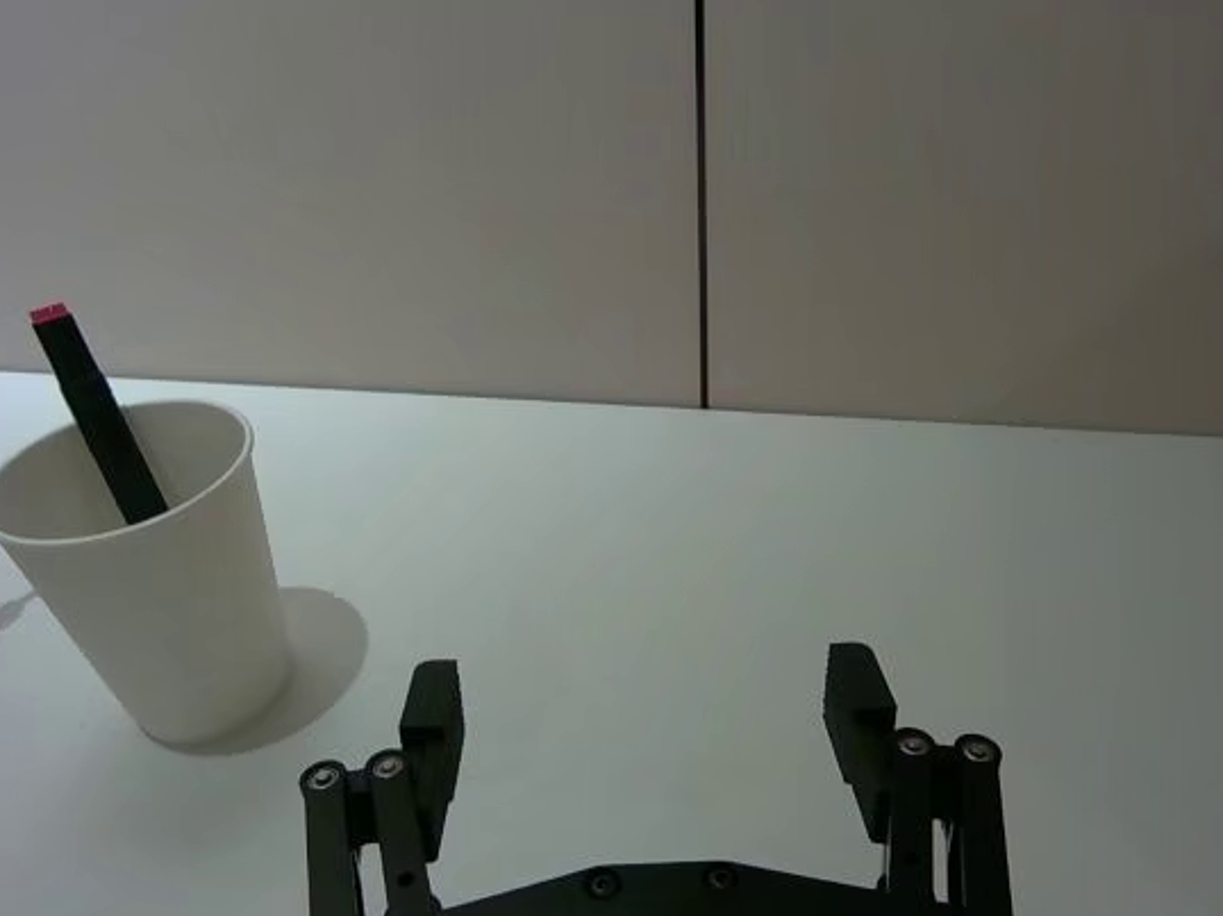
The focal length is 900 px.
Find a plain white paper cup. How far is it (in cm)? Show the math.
Pixel: (167, 603)
Edges: (70, 637), (256, 487)
Span in the image = √((256 - 70)² + (637 - 487)²) = 239 px
Real span ≈ 8.0 cm
Depth = focal length × real span / span in the image = 900 × 8.0 / 239 = 30.1 cm
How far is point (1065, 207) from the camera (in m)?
0.428
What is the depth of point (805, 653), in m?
0.378
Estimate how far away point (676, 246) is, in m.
0.484
